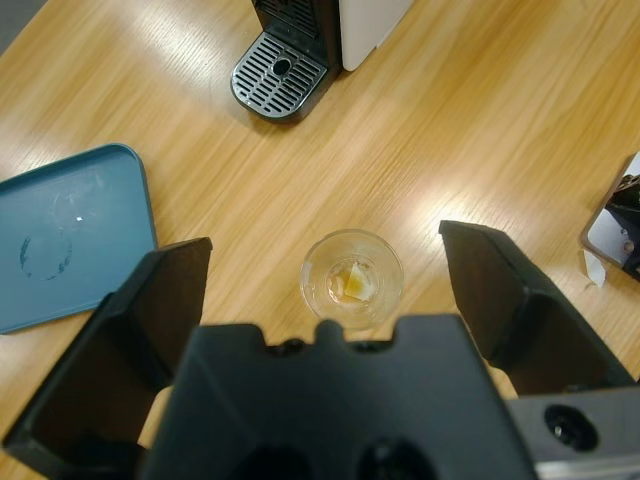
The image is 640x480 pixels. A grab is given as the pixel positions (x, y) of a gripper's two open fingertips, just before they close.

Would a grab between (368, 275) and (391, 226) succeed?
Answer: Yes

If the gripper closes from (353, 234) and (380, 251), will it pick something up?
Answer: No

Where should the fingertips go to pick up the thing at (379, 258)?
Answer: [[359, 261], [378, 227]]

